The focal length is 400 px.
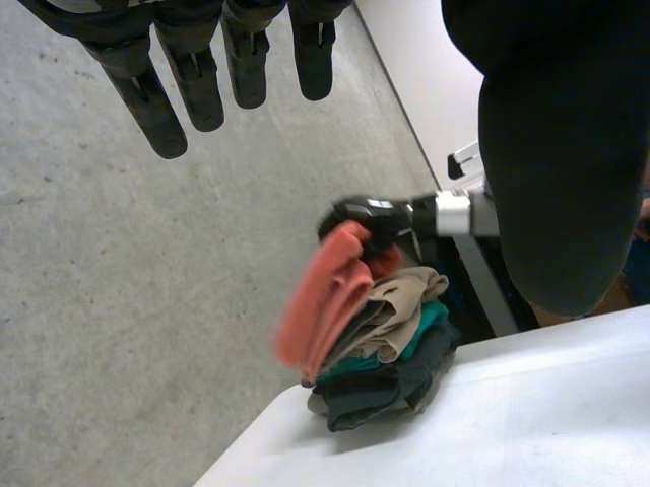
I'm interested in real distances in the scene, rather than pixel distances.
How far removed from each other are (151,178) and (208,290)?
27.6 cm

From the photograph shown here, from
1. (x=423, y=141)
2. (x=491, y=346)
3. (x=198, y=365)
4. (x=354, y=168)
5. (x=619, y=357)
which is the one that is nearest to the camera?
(x=619, y=357)

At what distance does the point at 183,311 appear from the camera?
2.672 feet

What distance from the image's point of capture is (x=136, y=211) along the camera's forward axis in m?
0.805

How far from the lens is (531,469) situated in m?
0.395

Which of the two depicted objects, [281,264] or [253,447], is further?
[281,264]

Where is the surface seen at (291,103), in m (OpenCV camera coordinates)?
(-0.127, -0.537, 1.494)

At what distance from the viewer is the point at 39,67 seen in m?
0.743

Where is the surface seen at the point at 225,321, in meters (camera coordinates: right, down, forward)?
(-0.224, 0.167, 0.892)

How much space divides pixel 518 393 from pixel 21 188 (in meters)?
0.817

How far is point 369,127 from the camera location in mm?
2061

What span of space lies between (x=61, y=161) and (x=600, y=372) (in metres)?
0.902

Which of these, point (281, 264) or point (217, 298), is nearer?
point (217, 298)

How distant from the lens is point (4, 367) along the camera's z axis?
553 mm

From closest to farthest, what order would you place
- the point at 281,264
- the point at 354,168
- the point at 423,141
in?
the point at 281,264 → the point at 354,168 → the point at 423,141

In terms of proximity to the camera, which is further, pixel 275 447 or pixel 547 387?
pixel 275 447

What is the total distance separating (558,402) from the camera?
47.0 cm

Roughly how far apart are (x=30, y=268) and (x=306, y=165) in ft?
3.103

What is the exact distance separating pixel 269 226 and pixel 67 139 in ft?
1.743

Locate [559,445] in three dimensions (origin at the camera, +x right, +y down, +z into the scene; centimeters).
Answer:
(24.0, 20.6, 40.7)

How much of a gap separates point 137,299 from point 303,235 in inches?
23.43

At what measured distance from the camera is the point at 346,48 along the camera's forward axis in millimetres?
2217

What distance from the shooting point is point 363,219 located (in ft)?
1.804
